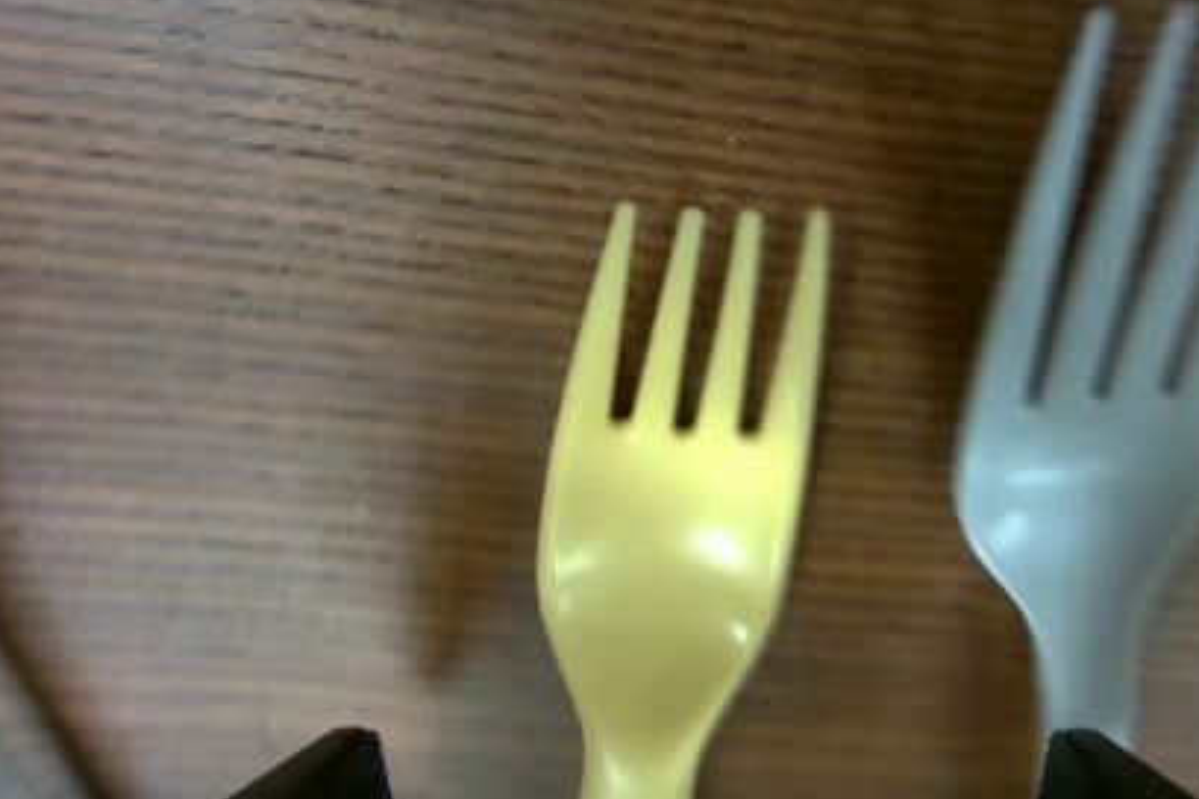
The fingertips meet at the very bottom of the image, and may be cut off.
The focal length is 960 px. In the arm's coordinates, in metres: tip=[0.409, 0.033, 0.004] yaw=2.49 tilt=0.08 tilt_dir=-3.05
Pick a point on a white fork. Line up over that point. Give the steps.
White fork: at (1165, 348)
Where the gripper would land: (713, 731)
Offset right in the image ≈ 0.045 m
Offset up in the image ≈ 0.040 m
Image right, in the arm's axes = (cos(yaw), sin(yaw)) = (cos(2.49), sin(2.49)) = (-0.795, 0.606)
Image up, in the arm's axes = (-sin(yaw), cos(yaw)) = (-0.606, -0.795)
Move = offset right × image right + offset up × image up = 0.045 × (-0.795, 0.606) + 0.040 × (-0.606, -0.795) = (-0.060, -0.005) m
New position = tip + move = (0.409, 0.033) + (-0.060, -0.005) = (0.349, 0.028) m
Length of the move = √((-0.060)² + (-0.005)²) = 0.060 m
Lined up before moving (within 0.02 m)? 0.060 ≥ 0.02, so no
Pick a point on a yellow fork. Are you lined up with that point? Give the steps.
Yellow fork: at (677, 553)
Where the gripper would land: (713, 731)
Offset right in the image ≈ -0.004 m
Offset up in the image ≈ 0.021 m
Image right, in the arm's axes = (cos(yaw), sin(yaw)) = (cos(2.49), sin(2.49)) = (-0.795, 0.606)
Image up, in the arm's axes = (-sin(yaw), cos(yaw)) = (-0.606, -0.795)
Move = offset right × image right + offset up × image up = -0.004 × (-0.795, 0.606) + 0.021 × (-0.606, -0.795) = (-0.010, -0.019) m
New position = tip + move = (0.409, 0.033) + (-0.010, -0.019) = (0.399, 0.014) m
Length of the move = √((-0.010)² + (-0.019)²) = 0.021 m
Lined up (within 0.02 m)? 0.021 ≥ 0.02, so no
